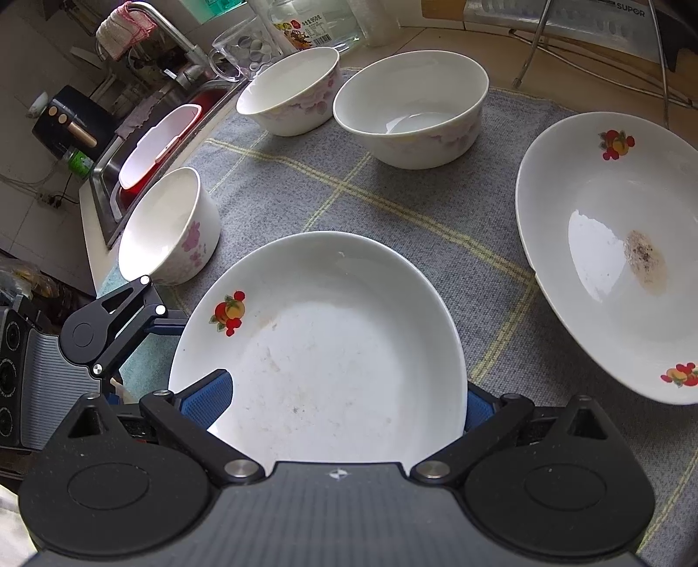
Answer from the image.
- nearer the camera? the grey cloth at pixel (392, 196) or the point at (66, 264)
Answer in a sentence.
- The closer one is the grey cloth at pixel (392, 196).
- Who is nearer to the camera, the point at (272, 28) or the point at (493, 451)? Answer in a sentence.
- It looks like the point at (493, 451) is nearer.
- Does the point at (281, 94) or the point at (504, 500) sit farther from the camera? Answer in a sentence.
- My answer is the point at (281, 94).
- Quick check: how far is the point at (281, 94) from the point at (493, 451)? Answer in m. Round it. Tell me briefly.
- 0.36 m or so.
- Which one is deeper in the image, the point at (460, 273) or the point at (282, 236)? Answer in a sentence.
- My answer is the point at (282, 236).
- Length of the straight line joining the grey cloth at pixel (392, 196) and the point at (504, 500)? Answer in m. Round it. Tell me briefly.
- Around 0.20 m.
